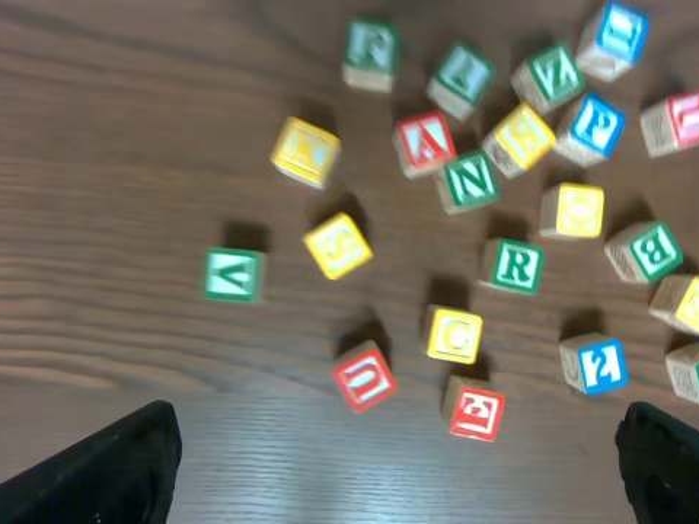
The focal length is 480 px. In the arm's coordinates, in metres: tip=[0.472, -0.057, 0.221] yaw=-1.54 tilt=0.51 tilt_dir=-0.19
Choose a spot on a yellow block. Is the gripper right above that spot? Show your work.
Yellow block: pixel (338, 246)
Where the gripper would land: (351, 328)
Error right in the image ≈ -0.009 m
Error up in the image ≈ 0.052 m
Image right, in the arm's axes = (cos(yaw), sin(yaw)) = (cos(-1.54), sin(-1.54)) = (0.031, -1.000)
Image up, in the arm's axes = (-sin(yaw), cos(yaw)) = (1.000, 0.031)
Move = error right * image right + error up * image up = -0.009 * (0.031, -1.000) + 0.052 * (1.000, 0.031) = (0.052, 0.011) m
Target = tip + move = (0.472, -0.057) + (0.052, 0.011) = (0.524, -0.046) m
Length of the move = sqrt(0.052^2 + 0.011^2) = 0.053 m
Lined up (within 0.02 m)? 0.053 >= 0.02, so no
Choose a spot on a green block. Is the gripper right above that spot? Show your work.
Green block: pixel (235, 264)
Where the gripper would land: (351, 328)
Error right in the image ≈ -0.070 m
Error up in the image ≈ 0.040 m
Image right, in the arm's axes = (cos(yaw), sin(yaw)) = (cos(-1.54), sin(-1.54)) = (0.031, -1.000)
Image up, in the arm's axes = (-sin(yaw), cos(yaw)) = (1.000, 0.031)
Move = error right * image right + error up * image up = -0.070 * (0.031, -1.000) + 0.040 * (1.000, 0.031) = (0.038, 0.071) m
Target = tip + move = (0.472, -0.057) + (0.038, 0.071) = (0.510, 0.014) m
Length of the move = sqrt(0.038^2 + 0.071^2) = 0.081 m
Lined up (within 0.02 m)? 0.081 >= 0.02, so no
